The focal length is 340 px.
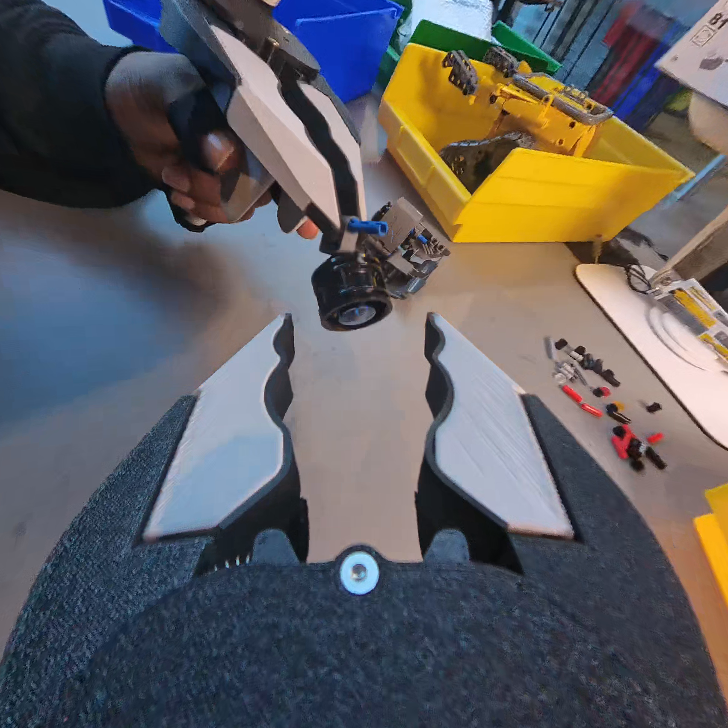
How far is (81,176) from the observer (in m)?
0.24

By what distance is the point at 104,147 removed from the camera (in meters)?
0.21

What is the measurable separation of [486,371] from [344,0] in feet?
2.08

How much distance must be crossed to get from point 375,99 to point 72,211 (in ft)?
1.53

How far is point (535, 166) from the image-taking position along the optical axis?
283 mm

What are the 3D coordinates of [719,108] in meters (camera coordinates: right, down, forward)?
(0.295, -0.214, 0.274)

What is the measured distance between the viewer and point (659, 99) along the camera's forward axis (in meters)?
3.51

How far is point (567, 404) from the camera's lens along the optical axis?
0.882ft

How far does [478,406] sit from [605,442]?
23.1 cm

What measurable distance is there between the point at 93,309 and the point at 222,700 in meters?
0.23

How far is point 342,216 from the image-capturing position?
0.432ft

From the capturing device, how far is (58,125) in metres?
0.21

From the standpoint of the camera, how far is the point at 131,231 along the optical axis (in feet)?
0.80

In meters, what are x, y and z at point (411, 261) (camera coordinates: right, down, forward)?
(0.044, -0.095, 0.305)

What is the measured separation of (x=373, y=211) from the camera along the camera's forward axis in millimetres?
343

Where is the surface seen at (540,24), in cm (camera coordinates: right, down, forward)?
(227.3, -437.6, 419.6)

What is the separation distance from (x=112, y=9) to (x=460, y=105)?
1.243ft

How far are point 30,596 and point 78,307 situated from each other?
14.6 centimetres
